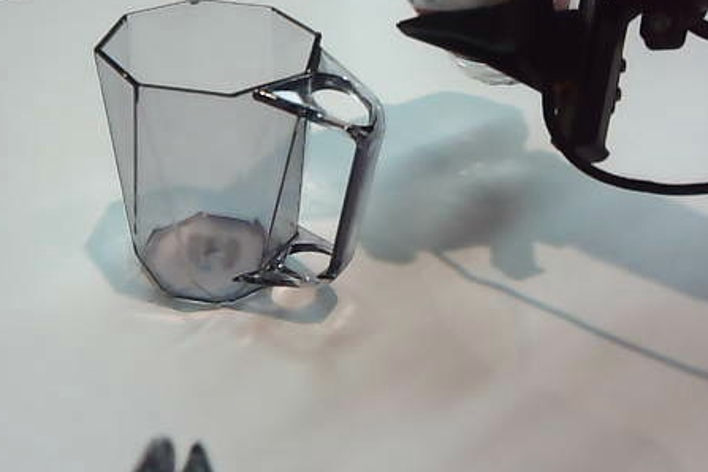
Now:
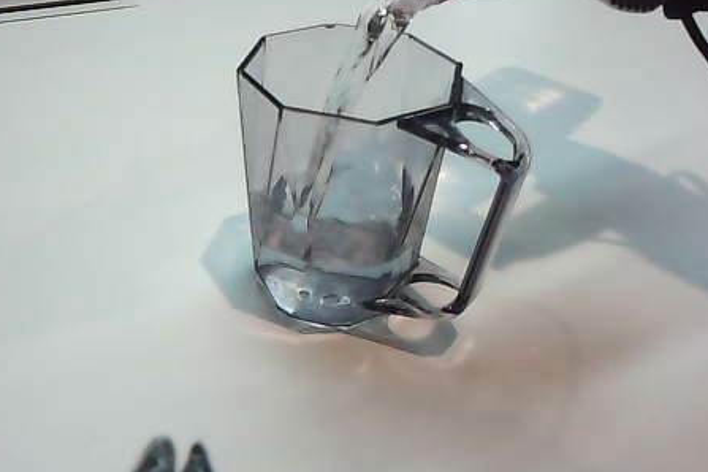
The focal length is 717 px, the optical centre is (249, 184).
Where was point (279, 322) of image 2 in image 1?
[163, 303]
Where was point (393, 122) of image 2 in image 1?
[249, 94]
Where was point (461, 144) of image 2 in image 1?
[318, 113]
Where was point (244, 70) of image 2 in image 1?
[102, 49]
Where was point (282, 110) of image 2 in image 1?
[138, 86]
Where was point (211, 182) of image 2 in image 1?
[97, 168]
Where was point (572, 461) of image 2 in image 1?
[443, 413]
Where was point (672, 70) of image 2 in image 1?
hidden
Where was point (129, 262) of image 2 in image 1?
[9, 254]
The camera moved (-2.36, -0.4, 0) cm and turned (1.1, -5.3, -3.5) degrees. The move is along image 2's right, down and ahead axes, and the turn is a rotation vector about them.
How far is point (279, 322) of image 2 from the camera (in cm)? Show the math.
Same point in image 1: (163, 303)
Lens distortion: small
Without the rotation = (163, 303) rotated by (-1.1, 5.3, 3.5) degrees = (222, 313)
Shift in x = 222 - 279 = -57 px
Pixels from centre = 222 - 249 = -27 px
Depth = (focal length * move right - pixels from centre * move ahead) / shift = (717 * (-2.36) - (-27) * 0) / (-57) = (-1692.12 - 0) / (-57) = -1692.12 / (-57) = 29.7 cm
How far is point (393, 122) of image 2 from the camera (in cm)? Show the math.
Same point in image 1: (249, 94)
Lens distortion: small
Without the rotation = (249, 94) rotated by (-1.1, 5.3, 3.5) degrees = (321, 110)
Shift in x = 321 - 393 = -72 px
Pixels from centre = 321 - 249 = 72 px
Depth = (focal length * move right - pixels from centre * move ahead) / shift = (717 * (-2.36) - 72 * 0) / (-72) = (-1692.12 - 0) / (-72) = -1692.12 / (-72) = 23.5 cm
